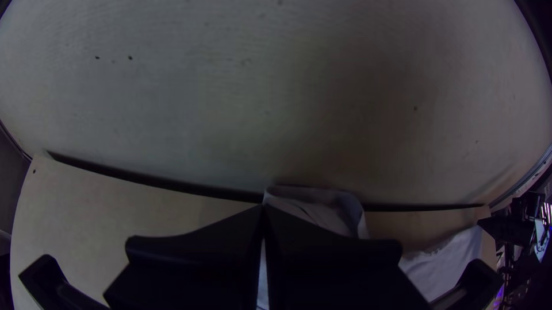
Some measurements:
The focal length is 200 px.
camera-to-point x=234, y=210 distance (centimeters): 19.3
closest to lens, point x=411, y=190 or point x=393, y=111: point x=393, y=111
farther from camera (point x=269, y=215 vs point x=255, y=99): point x=255, y=99
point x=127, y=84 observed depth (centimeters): 10.3
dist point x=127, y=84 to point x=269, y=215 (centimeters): 12.1
